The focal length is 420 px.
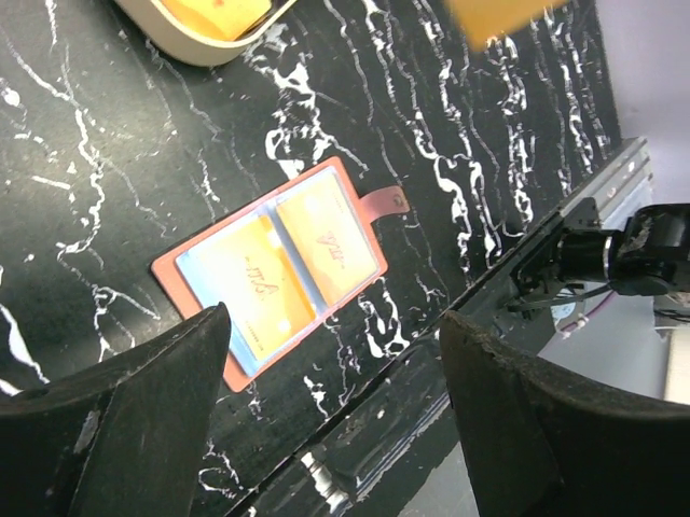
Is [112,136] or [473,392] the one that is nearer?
[473,392]

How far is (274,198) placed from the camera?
0.294 m

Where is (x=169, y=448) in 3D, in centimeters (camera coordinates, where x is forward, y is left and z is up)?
(9.6, 3.9, -4.3)

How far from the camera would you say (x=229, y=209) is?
11.08 inches

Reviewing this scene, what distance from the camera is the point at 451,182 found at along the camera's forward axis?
1.330 feet

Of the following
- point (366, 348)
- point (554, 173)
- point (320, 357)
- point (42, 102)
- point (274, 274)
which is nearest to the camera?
point (42, 102)

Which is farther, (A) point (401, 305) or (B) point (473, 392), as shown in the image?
(A) point (401, 305)

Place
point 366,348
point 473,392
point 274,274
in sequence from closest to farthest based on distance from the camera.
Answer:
point 473,392 → point 274,274 → point 366,348

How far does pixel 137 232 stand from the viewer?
0.819ft

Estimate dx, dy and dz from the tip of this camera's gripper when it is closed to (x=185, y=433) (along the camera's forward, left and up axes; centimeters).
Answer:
(-4.3, 3.6, -2.5)

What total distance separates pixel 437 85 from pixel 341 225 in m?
0.176

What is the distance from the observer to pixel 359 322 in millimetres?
348

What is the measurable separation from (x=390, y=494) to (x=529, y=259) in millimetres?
290

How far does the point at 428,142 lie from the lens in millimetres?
385

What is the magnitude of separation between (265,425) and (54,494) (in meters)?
0.255

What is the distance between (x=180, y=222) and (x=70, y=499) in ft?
0.704

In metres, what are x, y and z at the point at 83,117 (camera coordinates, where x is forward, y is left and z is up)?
(0.231, 0.140, 0.080)

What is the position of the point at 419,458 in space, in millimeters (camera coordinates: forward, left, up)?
(394, -77, -185)

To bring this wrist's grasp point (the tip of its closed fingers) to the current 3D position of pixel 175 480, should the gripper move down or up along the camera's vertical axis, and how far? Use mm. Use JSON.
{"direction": "down", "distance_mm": 33}

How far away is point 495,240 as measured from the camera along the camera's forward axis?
44.9 cm

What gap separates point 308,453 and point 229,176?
218 millimetres

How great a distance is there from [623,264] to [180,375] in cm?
46.8

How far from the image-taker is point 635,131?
64.0 centimetres

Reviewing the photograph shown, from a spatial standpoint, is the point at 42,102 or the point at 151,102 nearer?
the point at 42,102

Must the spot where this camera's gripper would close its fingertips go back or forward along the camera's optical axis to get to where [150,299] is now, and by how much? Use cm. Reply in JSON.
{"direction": "forward", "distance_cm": 10.6}

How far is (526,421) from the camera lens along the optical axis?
0.254 feet

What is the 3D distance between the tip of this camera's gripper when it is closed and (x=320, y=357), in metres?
0.188
